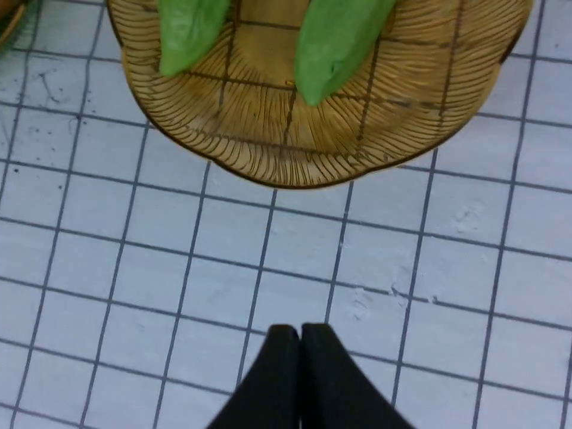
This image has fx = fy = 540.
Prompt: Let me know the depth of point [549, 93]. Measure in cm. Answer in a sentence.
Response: The depth of point [549, 93] is 34.0 cm.

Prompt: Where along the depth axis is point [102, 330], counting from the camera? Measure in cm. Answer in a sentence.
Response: The distance between the lens and point [102, 330] is 35.9 cm.

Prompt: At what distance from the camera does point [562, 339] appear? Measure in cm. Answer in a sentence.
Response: The camera sees point [562, 339] at a depth of 32.3 cm.

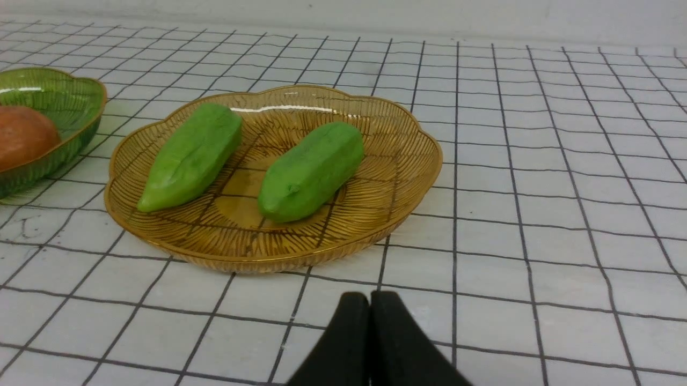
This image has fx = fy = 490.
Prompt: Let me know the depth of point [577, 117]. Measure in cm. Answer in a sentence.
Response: The depth of point [577, 117] is 51.6 cm.

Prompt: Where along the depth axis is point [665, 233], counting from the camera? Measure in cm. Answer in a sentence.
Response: The distance between the lens and point [665, 233] is 36.2 cm.

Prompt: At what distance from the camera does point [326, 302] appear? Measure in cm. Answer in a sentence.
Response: The camera sees point [326, 302] at a depth of 30.4 cm.

